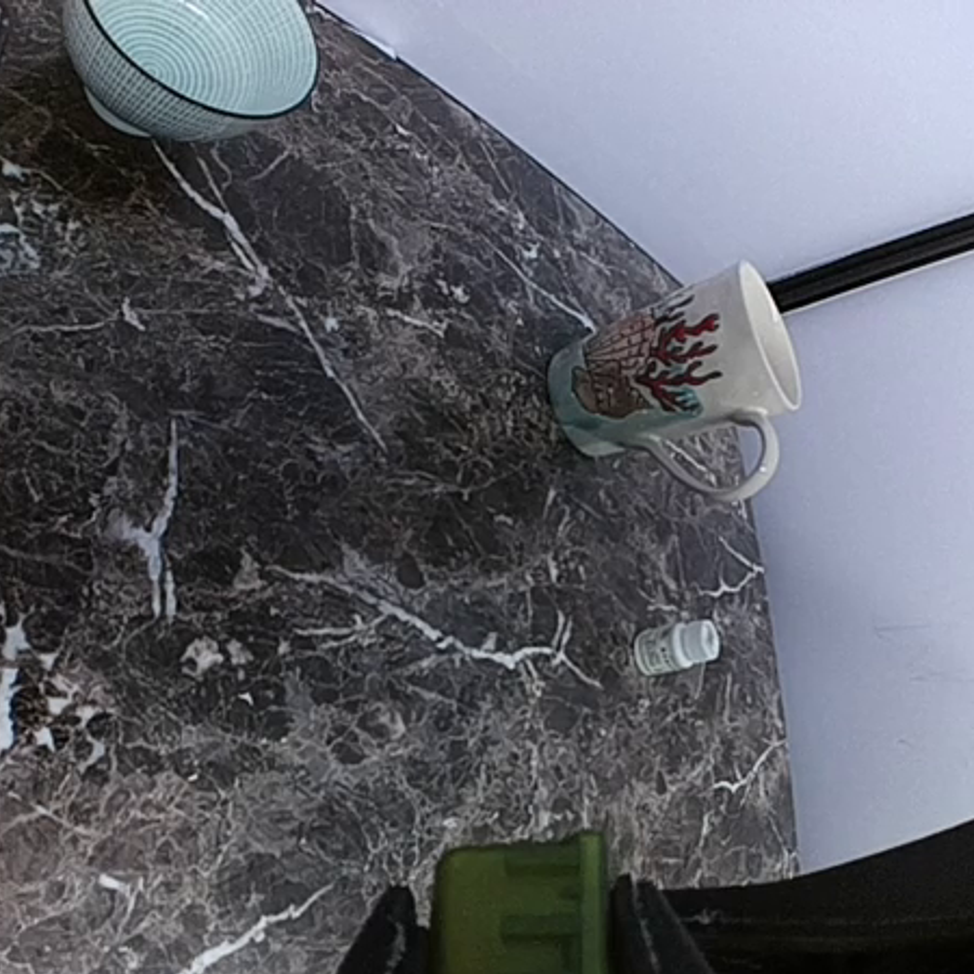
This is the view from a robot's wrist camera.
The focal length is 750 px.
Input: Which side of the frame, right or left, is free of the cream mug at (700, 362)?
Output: left
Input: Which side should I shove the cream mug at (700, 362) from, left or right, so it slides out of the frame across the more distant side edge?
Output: right
